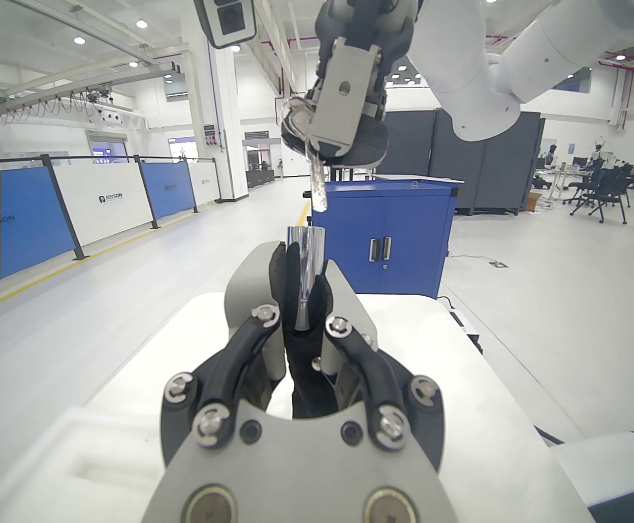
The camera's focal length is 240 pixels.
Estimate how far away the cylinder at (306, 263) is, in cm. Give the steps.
Physical size ≈ 4.7 cm
Endpoints: (306, 226), (306, 330)
Size in the image = 330 - 226 = 104 px
Distance = focal length × physical size / size in the image = 240 × 4.7 / 104 = 10.8 cm
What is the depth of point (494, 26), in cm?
409.9
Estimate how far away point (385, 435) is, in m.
0.057
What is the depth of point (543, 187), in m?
4.822
